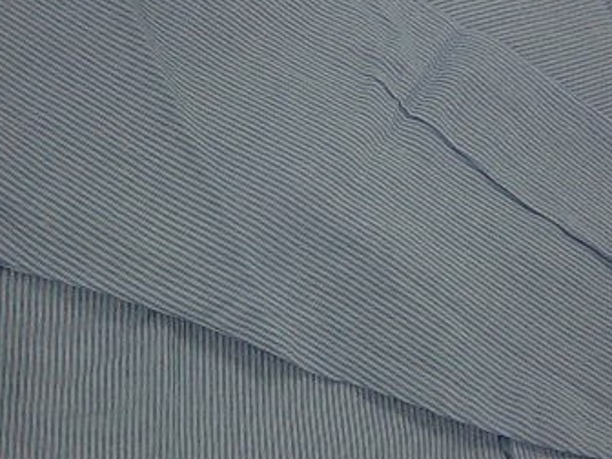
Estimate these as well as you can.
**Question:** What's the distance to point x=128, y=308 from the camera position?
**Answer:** Its depth is about 12.6 inches.

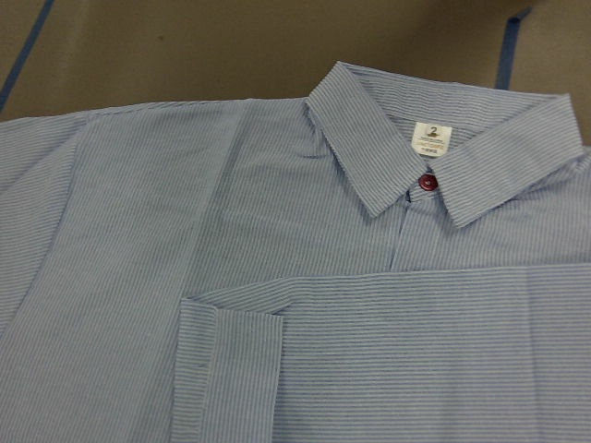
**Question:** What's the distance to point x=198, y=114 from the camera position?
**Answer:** Its depth is about 13.2 inches.

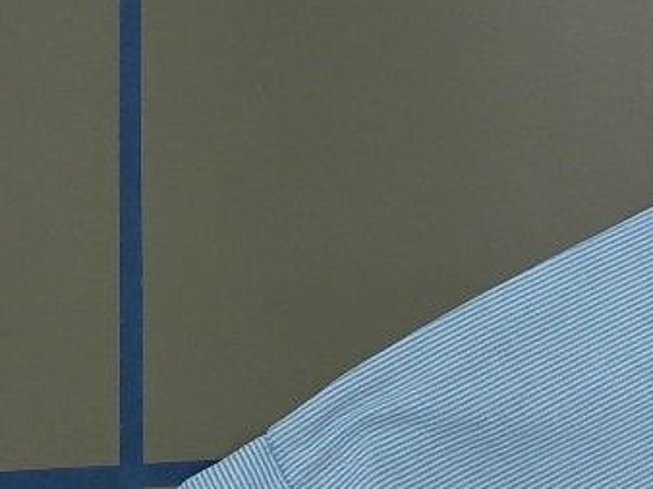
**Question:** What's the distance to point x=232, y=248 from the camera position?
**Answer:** Its depth is about 16.0 inches.

